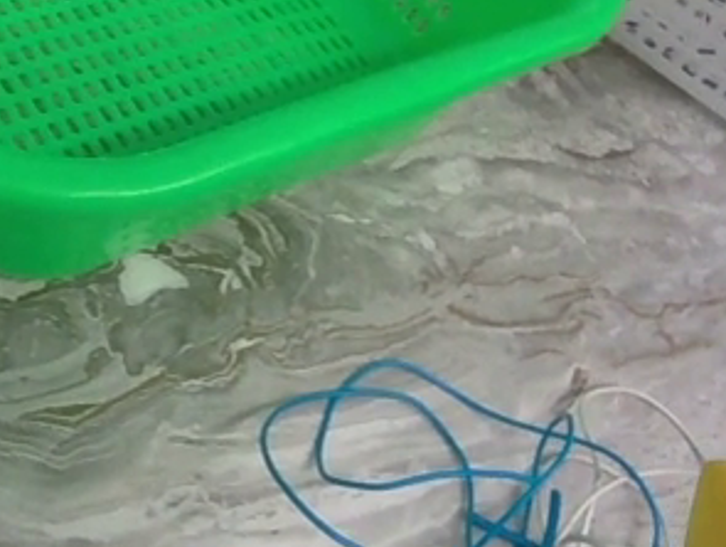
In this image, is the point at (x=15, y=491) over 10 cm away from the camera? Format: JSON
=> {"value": true}
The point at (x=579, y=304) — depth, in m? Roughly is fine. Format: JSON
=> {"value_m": 0.37}
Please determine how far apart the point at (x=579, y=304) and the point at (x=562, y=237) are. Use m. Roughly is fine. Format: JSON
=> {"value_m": 0.03}
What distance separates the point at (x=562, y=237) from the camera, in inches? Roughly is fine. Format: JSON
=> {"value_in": 15}
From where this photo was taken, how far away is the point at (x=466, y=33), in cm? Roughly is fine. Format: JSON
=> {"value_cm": 37}
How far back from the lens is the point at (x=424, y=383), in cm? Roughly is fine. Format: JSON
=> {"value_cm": 32}
